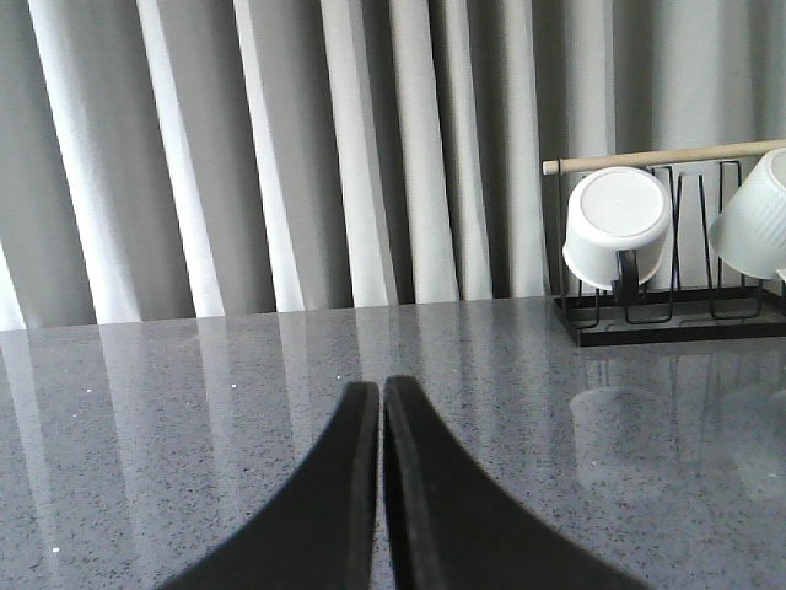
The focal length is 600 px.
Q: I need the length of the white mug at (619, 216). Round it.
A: 5 inches
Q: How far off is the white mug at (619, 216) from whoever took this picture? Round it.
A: 21 inches
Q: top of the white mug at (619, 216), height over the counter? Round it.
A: 6 inches
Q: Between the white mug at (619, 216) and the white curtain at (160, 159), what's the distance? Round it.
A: 24 inches
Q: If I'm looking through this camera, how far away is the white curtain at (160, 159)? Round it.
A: 33 inches
